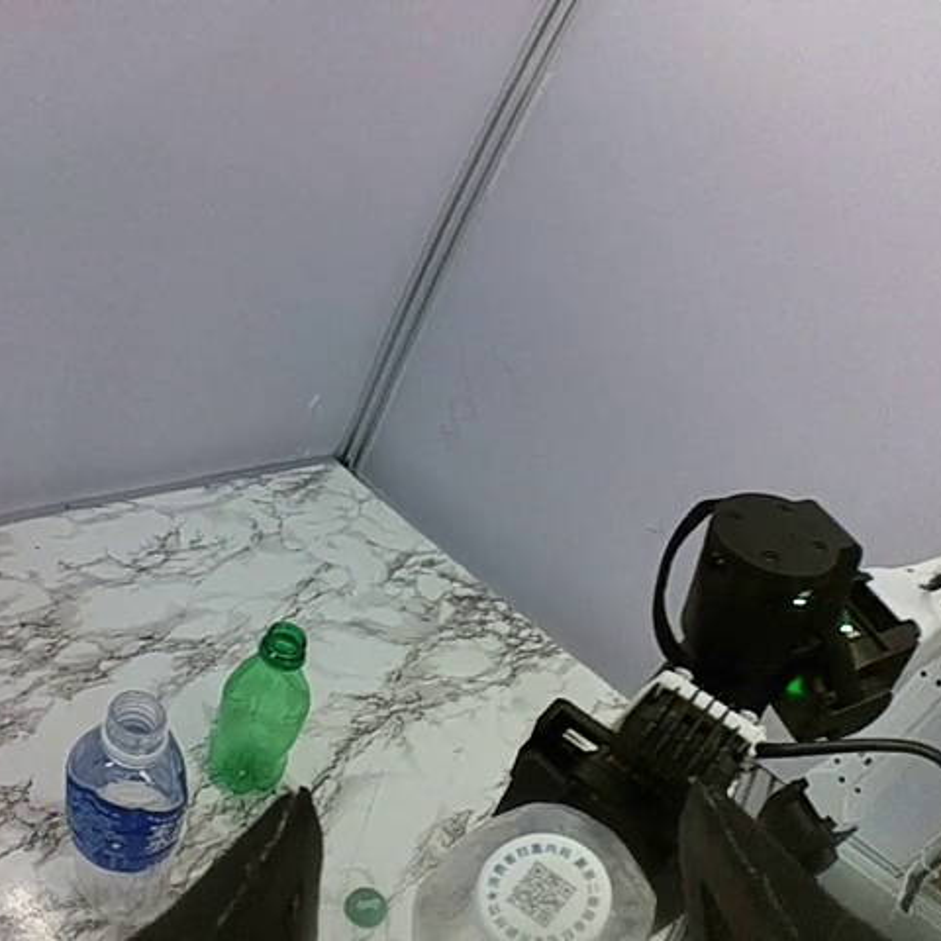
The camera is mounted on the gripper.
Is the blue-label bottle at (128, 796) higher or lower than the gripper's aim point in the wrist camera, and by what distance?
Down: 14.4 centimeters
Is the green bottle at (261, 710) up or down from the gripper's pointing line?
Down
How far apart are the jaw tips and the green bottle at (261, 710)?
35.7 centimeters
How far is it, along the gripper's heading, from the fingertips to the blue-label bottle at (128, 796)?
10.1 centimeters
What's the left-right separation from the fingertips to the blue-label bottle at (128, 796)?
Left: 16.8 centimeters
